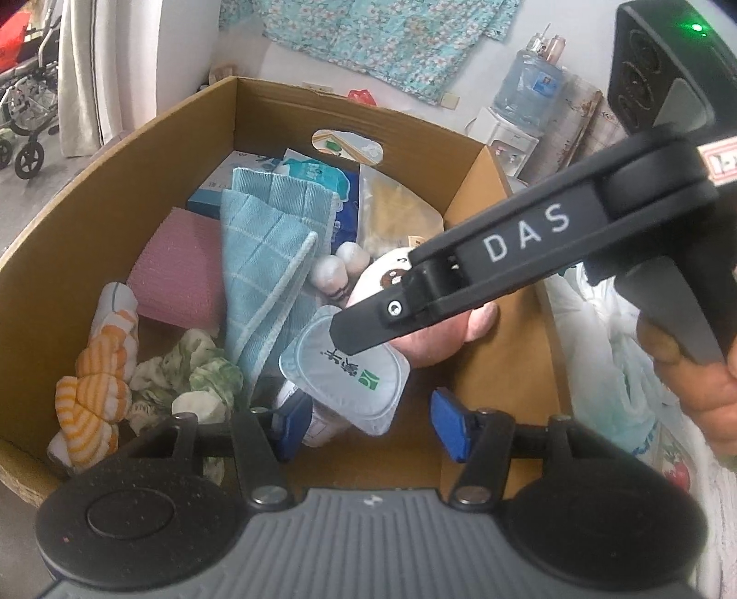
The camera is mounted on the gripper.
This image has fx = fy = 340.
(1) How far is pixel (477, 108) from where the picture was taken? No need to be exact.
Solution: 1.5 meters
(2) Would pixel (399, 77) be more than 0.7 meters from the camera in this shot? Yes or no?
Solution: yes
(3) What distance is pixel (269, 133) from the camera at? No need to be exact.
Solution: 0.3 meters
